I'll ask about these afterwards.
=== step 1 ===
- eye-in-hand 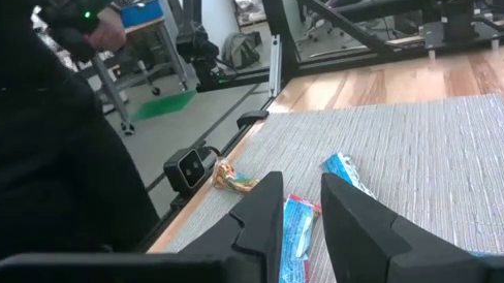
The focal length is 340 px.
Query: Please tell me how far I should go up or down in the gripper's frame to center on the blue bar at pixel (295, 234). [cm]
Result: 14.6 cm down
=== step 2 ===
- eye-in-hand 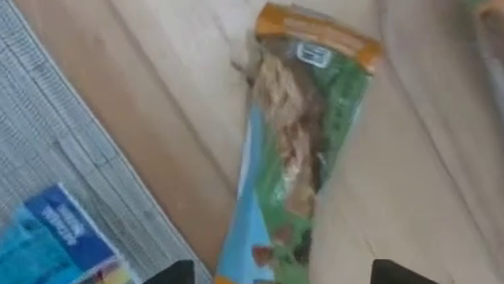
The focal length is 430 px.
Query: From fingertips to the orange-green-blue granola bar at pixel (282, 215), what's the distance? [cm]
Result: About 3.2 cm
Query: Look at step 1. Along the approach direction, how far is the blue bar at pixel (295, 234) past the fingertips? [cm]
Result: About 16.0 cm
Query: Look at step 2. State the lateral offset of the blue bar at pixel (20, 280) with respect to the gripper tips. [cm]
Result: 7.6 cm to the left
